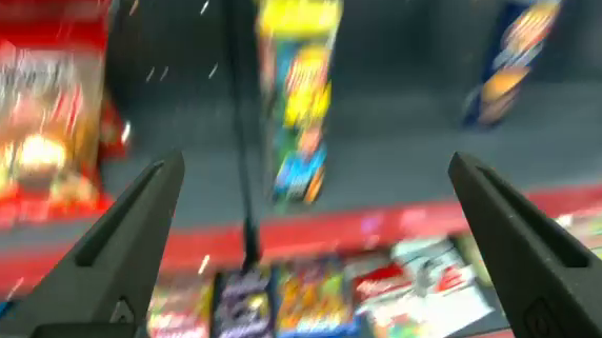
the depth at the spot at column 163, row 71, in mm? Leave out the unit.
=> 552
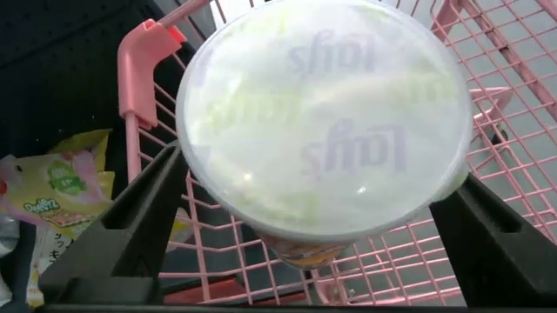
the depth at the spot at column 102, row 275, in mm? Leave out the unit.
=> 65
